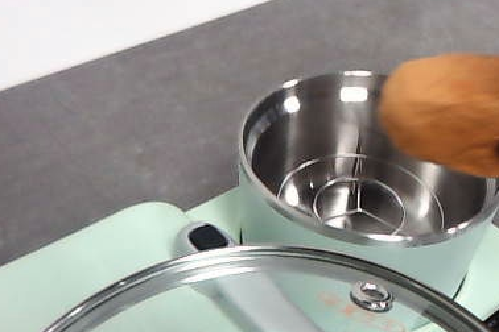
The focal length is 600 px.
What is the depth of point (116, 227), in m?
0.377
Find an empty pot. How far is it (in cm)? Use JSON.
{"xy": [367, 178], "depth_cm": 42.4}
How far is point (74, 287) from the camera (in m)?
0.341
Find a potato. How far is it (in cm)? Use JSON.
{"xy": [460, 113], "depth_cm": 24.7}
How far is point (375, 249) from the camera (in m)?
0.306
